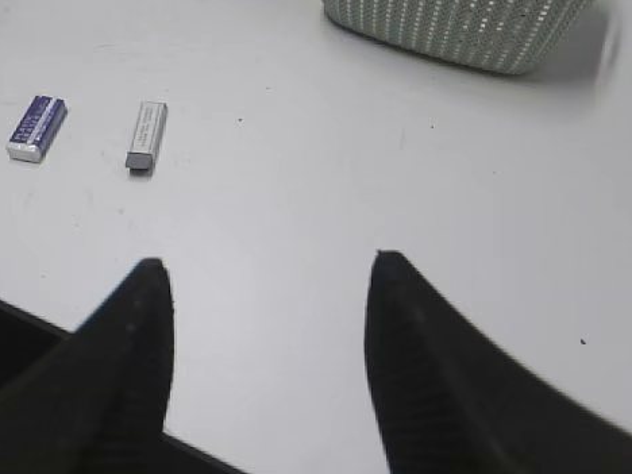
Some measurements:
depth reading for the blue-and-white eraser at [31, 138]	42 cm.
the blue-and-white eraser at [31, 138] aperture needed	2 cm.
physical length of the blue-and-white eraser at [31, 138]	5 cm.
